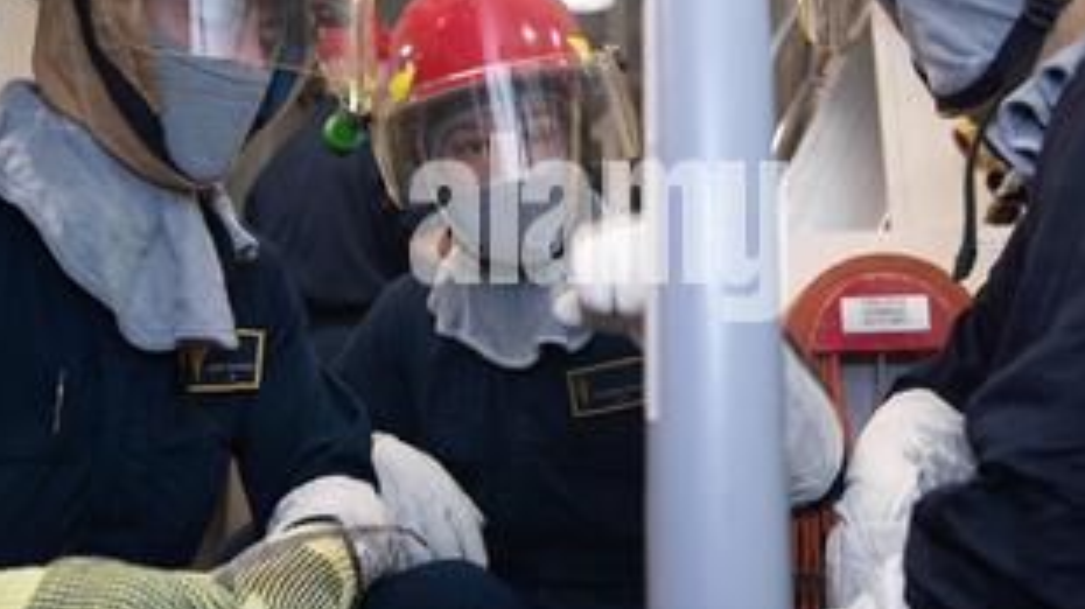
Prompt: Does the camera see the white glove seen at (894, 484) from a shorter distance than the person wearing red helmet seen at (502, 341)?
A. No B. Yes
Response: B

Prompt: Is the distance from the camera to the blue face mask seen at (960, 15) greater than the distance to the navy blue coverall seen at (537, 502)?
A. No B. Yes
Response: A

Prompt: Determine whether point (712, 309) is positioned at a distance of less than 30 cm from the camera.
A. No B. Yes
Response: A

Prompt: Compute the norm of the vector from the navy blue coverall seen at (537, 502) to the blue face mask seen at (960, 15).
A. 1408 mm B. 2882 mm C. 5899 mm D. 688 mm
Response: D

